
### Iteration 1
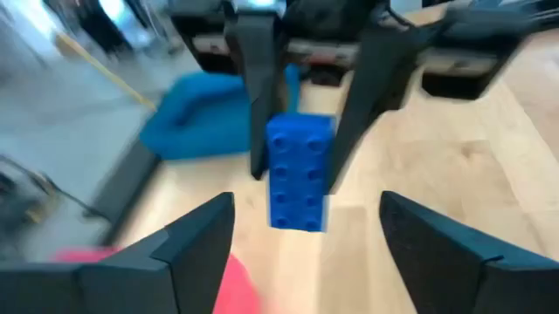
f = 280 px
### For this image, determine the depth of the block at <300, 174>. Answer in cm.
14 centimetres

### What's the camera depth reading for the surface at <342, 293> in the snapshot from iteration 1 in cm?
26 centimetres


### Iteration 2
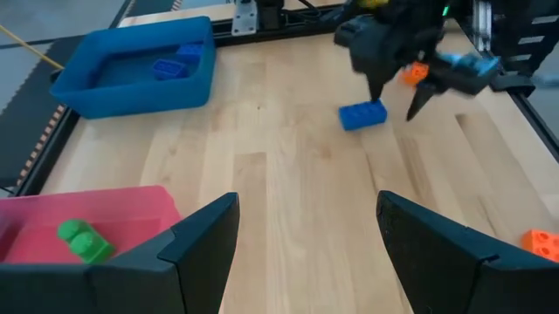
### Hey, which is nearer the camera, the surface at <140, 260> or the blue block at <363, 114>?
the surface at <140, 260>

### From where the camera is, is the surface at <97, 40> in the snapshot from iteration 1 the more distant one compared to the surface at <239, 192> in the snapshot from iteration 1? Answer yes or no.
yes

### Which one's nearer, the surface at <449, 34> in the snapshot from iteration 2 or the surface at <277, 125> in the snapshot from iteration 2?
the surface at <277, 125> in the snapshot from iteration 2

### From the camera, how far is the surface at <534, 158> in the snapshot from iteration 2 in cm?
36 centimetres

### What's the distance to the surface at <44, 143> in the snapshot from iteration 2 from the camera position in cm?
46 centimetres

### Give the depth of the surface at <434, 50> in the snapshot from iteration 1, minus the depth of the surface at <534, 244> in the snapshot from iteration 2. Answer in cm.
-15 centimetres

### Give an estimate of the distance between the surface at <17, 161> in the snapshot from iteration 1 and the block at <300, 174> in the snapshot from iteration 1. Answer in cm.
396 centimetres

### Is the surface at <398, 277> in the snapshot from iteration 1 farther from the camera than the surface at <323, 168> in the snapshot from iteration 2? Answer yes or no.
no

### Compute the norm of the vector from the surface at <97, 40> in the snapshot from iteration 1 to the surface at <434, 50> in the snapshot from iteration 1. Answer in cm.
495 centimetres

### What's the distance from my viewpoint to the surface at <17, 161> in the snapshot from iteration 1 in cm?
294 centimetres

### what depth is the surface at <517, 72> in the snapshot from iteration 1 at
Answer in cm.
37 centimetres

